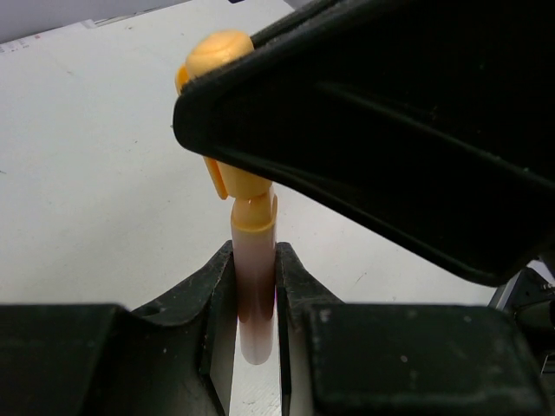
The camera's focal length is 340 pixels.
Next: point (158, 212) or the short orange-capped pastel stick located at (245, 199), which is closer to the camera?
short orange-capped pastel stick located at (245, 199)

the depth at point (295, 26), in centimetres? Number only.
8.7

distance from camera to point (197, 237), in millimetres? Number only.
407

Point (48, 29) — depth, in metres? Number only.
0.514

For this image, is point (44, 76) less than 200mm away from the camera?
no

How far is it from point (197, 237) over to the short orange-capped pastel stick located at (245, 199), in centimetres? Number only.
32.1

